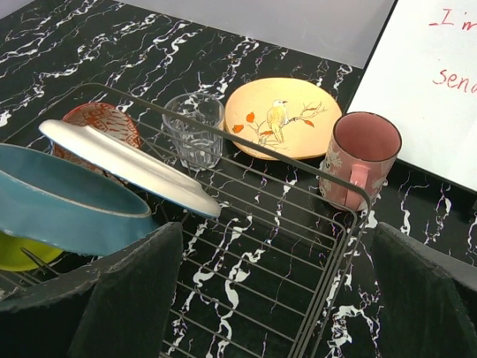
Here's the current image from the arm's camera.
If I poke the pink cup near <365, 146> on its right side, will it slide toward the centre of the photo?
yes
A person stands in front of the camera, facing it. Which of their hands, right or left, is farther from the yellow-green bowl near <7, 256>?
left
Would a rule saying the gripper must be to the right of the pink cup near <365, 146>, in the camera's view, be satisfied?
no
